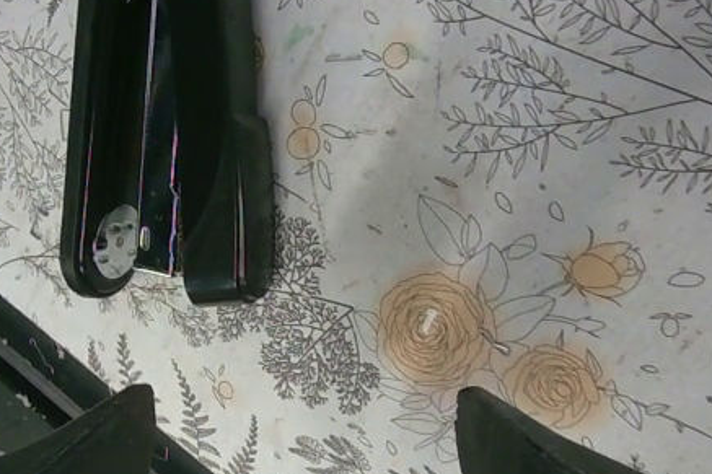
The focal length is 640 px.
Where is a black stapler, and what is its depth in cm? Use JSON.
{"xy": [168, 157], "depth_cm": 21.9}
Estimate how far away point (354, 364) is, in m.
0.23
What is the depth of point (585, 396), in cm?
19.5
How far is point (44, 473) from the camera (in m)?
0.09
